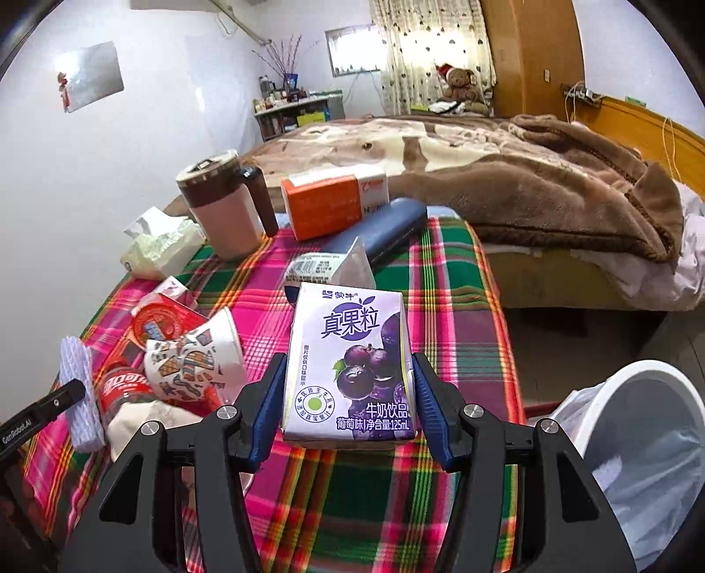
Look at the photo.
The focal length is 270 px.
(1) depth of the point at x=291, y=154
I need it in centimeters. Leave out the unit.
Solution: 97.4
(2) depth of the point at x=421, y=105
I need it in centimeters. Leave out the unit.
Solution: 192.9
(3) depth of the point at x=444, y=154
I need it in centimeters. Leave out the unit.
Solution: 68.0
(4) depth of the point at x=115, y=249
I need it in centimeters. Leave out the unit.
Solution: 99.9
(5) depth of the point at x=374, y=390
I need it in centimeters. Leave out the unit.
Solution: 9.5
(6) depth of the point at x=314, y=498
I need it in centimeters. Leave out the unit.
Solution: 12.9
